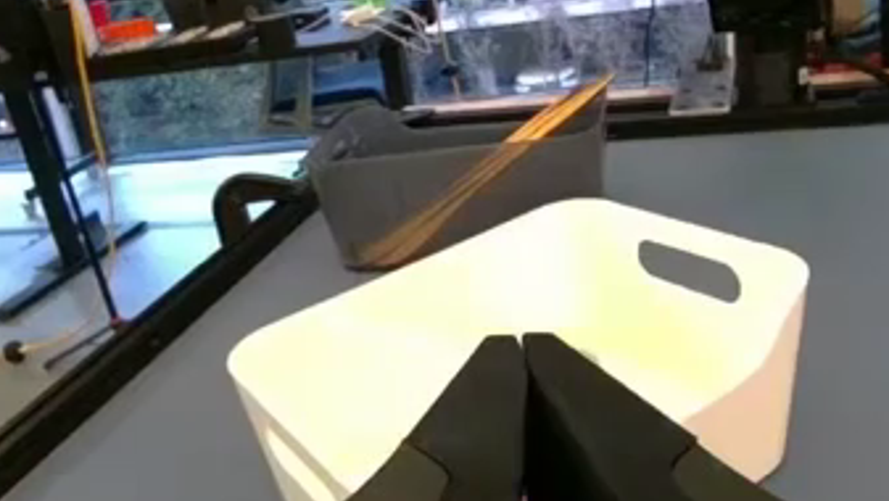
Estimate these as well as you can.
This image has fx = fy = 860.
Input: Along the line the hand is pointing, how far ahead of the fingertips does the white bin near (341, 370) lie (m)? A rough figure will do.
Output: ~0.22 meters
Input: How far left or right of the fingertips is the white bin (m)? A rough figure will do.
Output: 0.05 meters to the left
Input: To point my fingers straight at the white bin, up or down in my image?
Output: down
